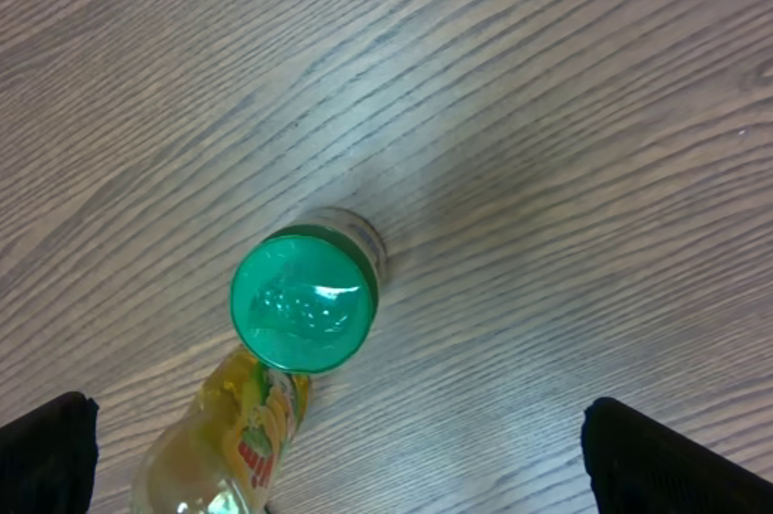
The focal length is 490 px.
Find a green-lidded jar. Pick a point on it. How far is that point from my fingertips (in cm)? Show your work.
Where the fingertips would meet: pixel (350, 420), depth ≈ 9.5 cm
Green-lidded jar: pixel (311, 275), depth ≈ 20.9 cm
Forward = object depth - fingertip depth = 20.9 - 9.5 = 11.4 cm
Right of the fingertips ≈ -1.7 cm
Down from the fingertips ≈ -2.1 cm
Distance = sqrt(forward^2 + right^2 + down^2) = sqrt(11.4^2 + (-1.7)^2 + (-2.1)^2) = 11.7 cm
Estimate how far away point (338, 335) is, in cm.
21.3
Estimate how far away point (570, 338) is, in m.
0.285
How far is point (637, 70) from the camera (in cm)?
25.2
